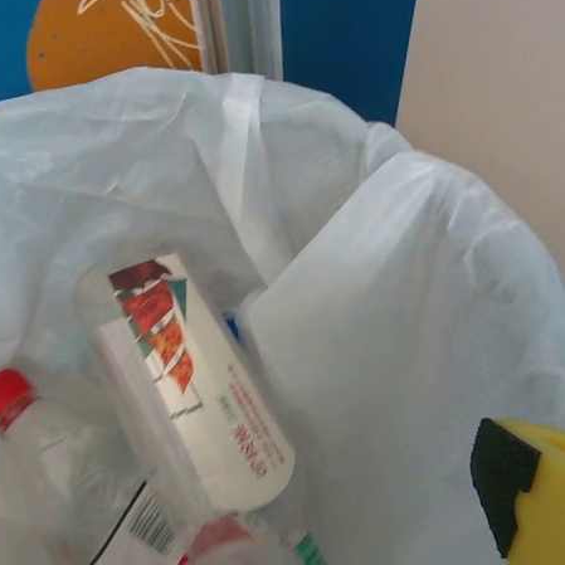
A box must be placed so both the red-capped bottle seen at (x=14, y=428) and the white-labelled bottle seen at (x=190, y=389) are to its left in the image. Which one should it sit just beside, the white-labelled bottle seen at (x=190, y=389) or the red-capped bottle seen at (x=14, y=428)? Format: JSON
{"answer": "the white-labelled bottle"}
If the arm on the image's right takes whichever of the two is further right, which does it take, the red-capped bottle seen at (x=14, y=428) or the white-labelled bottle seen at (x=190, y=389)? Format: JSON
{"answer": "the white-labelled bottle"}
